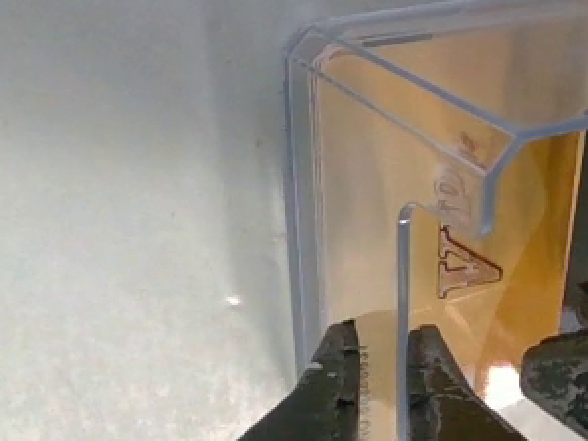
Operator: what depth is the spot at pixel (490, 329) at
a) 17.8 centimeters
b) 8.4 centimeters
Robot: a)
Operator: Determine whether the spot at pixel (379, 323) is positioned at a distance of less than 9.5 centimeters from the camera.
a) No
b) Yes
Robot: a)
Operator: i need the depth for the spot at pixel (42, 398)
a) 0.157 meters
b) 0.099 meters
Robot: a)
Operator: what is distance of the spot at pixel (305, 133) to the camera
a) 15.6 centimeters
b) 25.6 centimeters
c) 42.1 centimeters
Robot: a)
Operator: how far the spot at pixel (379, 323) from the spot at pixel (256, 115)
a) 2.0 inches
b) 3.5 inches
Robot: a)
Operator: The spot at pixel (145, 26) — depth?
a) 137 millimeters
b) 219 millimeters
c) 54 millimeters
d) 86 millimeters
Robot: a)
